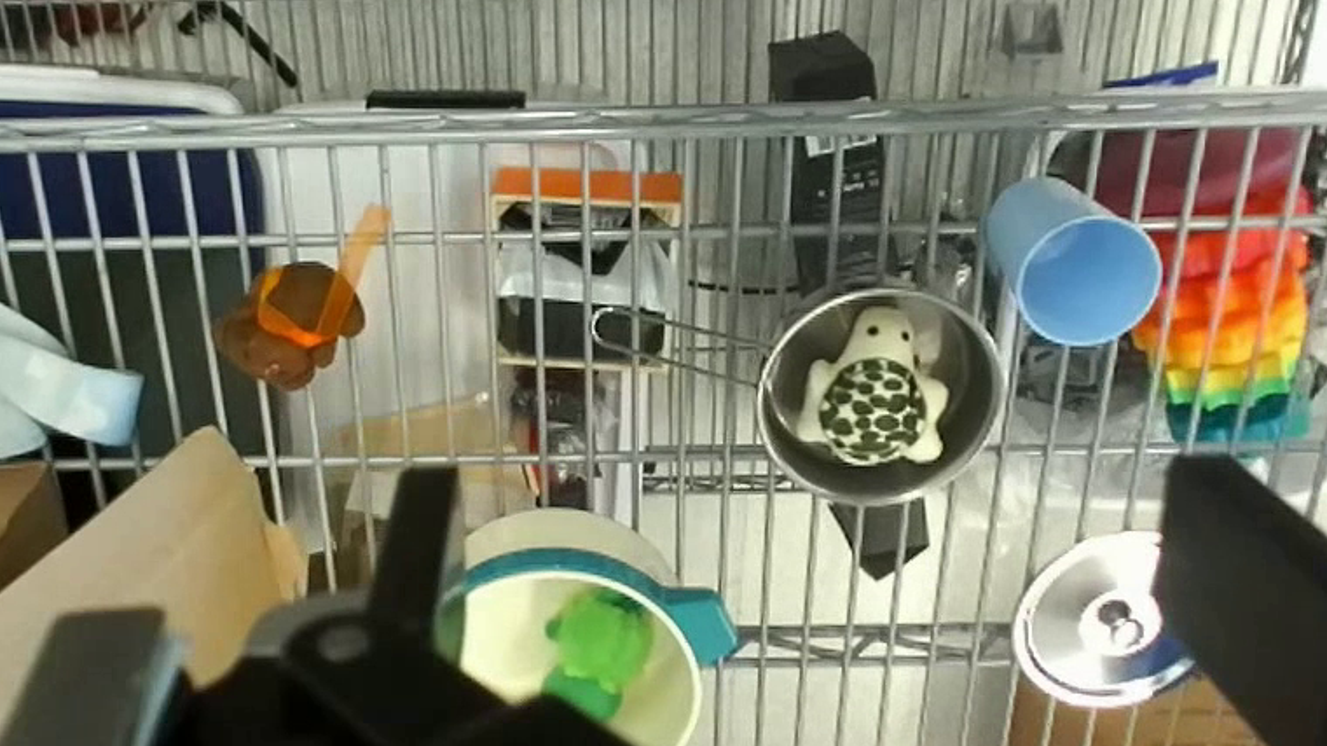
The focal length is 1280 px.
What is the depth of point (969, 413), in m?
0.551
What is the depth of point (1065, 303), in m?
0.481
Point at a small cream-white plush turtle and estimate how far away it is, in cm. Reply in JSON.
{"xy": [875, 407], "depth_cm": 54.7}
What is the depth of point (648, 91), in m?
1.201
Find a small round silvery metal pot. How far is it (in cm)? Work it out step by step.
Pixel: (968, 400)
Edge pixels: (793, 478), (960, 310)
Size in the image = sqrt((960 - 793)**2 + (478 - 310)**2) = 237 px
Physical size ~ 10.0 cm
Distance from the camera = focal length * physical size / size in the image = 1280 * 10.0 / 237 = 54.0 cm
